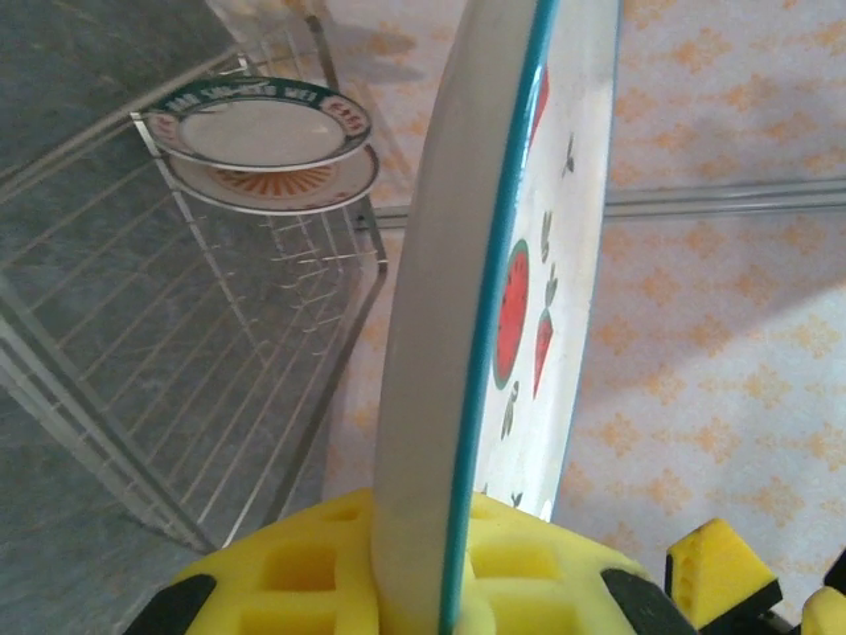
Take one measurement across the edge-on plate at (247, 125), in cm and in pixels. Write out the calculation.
Real span ≈ 17.7 cm
Opposite edges: (147, 124), (370, 124)
Span in pixels = 370 − 147 = 223 px
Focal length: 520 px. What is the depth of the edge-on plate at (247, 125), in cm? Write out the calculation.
Distance from the camera = focal length × real span ÷ span in pixels = 520 × 17.7 ÷ 223 = 41.3 cm
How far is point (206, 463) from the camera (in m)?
0.51
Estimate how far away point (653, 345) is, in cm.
73.1
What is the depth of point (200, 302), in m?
0.50
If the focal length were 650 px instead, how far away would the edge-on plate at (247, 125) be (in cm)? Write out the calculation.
Distance from the camera = focal length × real span ÷ span in pixels = 650 × 17.7 ÷ 223 = 51.6 cm
